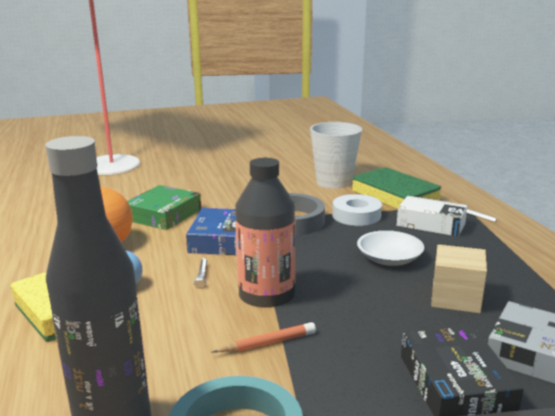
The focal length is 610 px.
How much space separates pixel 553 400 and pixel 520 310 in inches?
3.92

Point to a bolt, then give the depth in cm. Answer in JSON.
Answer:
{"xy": [200, 278], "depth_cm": 66.9}

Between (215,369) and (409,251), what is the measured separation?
1.017 ft

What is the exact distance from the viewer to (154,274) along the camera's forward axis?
0.703m

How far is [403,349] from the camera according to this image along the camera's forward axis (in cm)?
54.5

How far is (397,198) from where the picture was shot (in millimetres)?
872

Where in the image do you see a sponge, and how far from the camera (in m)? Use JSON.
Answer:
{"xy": [393, 186], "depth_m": 0.895}

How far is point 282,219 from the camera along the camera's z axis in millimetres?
602

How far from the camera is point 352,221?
2.712ft

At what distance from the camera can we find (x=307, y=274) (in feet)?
2.302

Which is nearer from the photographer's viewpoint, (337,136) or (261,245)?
(261,245)

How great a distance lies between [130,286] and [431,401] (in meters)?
0.255

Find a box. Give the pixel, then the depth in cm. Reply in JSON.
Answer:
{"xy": [544, 345], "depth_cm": 52.3}

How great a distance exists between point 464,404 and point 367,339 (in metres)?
0.129

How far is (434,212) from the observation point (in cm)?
79.7

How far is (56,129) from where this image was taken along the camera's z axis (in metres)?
1.302

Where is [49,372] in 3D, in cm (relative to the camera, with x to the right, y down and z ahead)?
(-20.4, 14.7, 53.7)

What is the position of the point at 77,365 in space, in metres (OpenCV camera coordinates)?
(-0.140, 0.110, 0.420)
